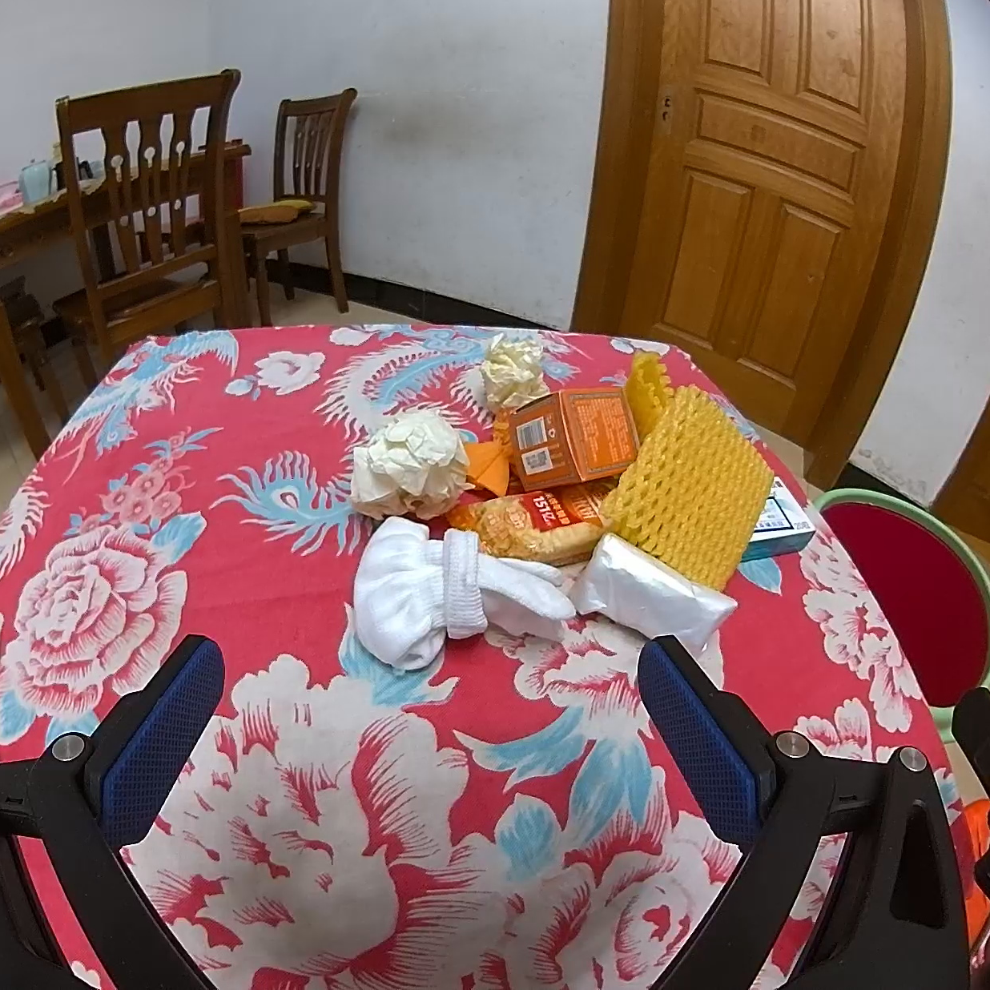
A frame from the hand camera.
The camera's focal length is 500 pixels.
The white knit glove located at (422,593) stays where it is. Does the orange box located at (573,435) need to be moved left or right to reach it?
Left.

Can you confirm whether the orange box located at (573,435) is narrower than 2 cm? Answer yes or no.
No.

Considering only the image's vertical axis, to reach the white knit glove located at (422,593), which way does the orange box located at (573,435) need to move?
Down.

